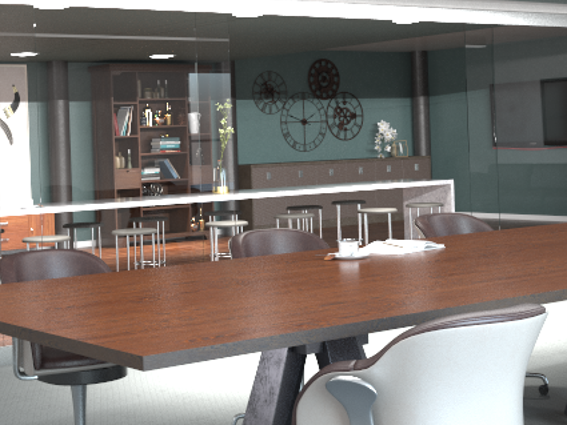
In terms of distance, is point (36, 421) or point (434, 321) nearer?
point (434, 321)

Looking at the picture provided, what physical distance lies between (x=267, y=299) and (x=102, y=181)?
3524 mm

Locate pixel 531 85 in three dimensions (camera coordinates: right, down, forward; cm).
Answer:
(180, -93, 865)

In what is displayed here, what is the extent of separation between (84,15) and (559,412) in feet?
10.7

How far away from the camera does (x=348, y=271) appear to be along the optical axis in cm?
368

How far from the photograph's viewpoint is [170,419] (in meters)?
4.85

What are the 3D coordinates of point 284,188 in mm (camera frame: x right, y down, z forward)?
(9, -203, 9904)

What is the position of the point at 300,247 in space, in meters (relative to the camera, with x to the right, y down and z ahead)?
(0.07, 0.14, 4.72)

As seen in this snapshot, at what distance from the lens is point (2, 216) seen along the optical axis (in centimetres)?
611

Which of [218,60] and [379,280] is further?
[218,60]

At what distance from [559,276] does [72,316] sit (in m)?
1.38

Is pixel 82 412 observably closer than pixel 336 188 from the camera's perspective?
Yes

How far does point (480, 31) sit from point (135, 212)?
3079mm

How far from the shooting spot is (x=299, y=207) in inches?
409

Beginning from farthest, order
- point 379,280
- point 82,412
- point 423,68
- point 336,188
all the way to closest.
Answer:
point 423,68 → point 336,188 → point 82,412 → point 379,280

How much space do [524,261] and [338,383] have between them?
1.47 meters

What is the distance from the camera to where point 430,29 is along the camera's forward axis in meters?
10.4

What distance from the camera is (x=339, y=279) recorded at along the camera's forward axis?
3481mm

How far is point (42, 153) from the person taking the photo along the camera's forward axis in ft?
20.5

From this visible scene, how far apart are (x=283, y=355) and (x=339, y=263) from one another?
62 centimetres

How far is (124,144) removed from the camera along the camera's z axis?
655 cm

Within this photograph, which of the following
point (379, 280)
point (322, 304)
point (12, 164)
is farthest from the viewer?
point (12, 164)

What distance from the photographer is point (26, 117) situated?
20.3ft
